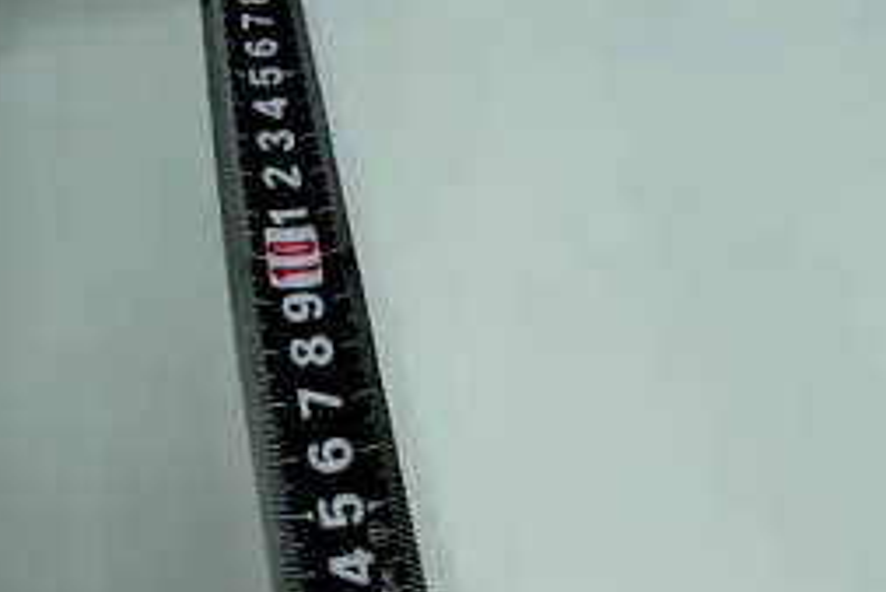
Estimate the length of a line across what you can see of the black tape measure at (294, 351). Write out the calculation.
Actual size ≈ 2.2 cm
Endpoints: (247, 362), (370, 336)
Size in pixels = √((370 - 247)² + (362 - 336)²) = 126 px
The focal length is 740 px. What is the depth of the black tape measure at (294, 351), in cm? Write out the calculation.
Distance = focal length · actual size / size in pixels = 740 · 2.2 / 126 = 12.9 cm
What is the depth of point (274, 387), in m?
0.126
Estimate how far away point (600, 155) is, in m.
0.160
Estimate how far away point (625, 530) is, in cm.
13.6
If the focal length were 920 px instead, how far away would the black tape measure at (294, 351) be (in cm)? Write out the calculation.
Distance = focal length · actual size / size in pixels = 920 · 2.2 / 126 = 16.1 cm
